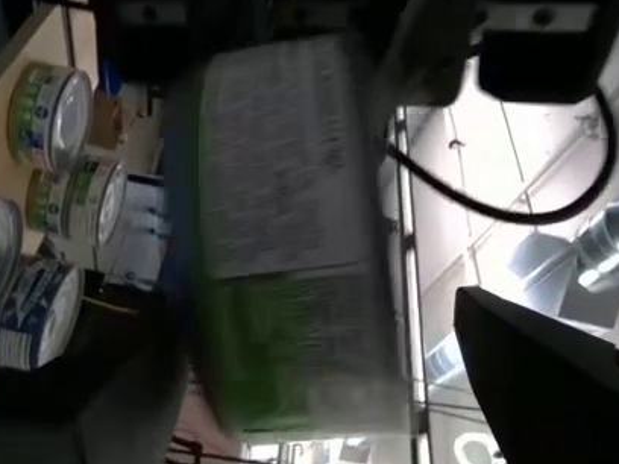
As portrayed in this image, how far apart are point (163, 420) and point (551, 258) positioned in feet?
9.69

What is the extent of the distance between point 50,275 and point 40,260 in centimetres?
2.1

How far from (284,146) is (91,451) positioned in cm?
5.6

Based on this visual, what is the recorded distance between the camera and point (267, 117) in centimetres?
8.9

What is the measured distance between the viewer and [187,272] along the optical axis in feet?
0.28

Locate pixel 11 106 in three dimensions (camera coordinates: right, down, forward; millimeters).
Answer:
(-214, -90, 335)

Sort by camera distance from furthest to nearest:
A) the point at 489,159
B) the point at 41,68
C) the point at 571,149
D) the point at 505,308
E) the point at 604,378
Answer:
the point at 489,159 > the point at 571,149 > the point at 41,68 > the point at 505,308 > the point at 604,378

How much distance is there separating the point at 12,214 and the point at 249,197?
0.958 feet

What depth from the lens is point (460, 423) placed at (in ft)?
10.30

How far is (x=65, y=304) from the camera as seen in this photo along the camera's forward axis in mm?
372

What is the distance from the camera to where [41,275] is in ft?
1.14

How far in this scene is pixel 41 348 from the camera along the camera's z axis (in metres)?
0.34

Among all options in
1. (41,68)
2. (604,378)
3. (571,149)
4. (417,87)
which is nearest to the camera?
(604,378)

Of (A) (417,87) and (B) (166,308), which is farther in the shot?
(A) (417,87)

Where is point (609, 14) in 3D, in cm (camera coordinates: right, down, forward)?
(9.9, -7.2, 16.8)

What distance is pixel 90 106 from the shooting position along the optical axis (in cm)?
41.5

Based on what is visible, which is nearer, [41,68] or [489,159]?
[41,68]

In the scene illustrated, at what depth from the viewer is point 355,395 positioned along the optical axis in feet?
0.29

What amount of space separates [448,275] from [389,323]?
12.851 ft

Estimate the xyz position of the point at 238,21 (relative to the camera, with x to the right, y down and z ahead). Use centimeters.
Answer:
(-2.4, -6.9, 16.0)

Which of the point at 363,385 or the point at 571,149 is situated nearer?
the point at 363,385

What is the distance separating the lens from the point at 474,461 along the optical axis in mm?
2948

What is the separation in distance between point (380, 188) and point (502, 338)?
3.5cm
